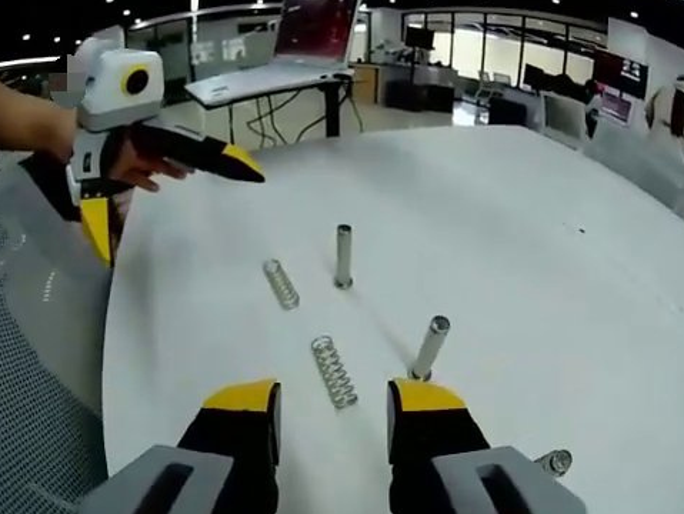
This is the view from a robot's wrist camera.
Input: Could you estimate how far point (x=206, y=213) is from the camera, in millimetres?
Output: 364 mm
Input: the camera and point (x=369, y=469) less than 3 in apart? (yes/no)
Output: no
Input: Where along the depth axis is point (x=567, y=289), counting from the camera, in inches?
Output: 10.1 in
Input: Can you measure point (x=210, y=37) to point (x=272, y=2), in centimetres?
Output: 132.0 cm
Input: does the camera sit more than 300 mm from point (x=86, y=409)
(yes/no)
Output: no
